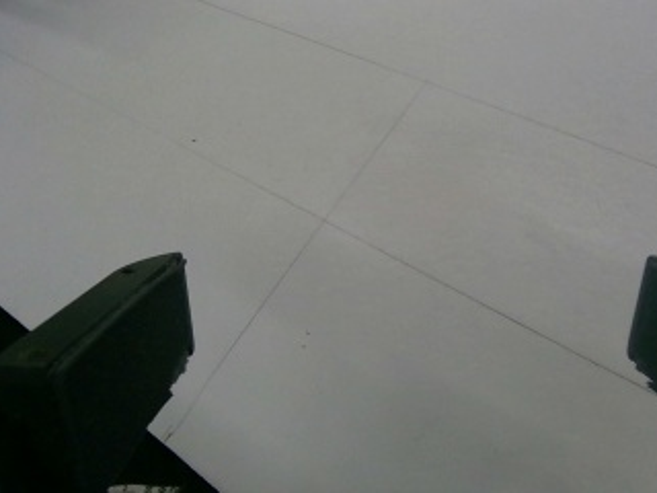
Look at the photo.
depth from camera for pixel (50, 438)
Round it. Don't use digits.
six centimetres

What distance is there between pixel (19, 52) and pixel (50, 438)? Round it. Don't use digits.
thirty-two centimetres

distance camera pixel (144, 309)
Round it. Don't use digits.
eight centimetres

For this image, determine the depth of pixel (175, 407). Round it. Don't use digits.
eighteen centimetres

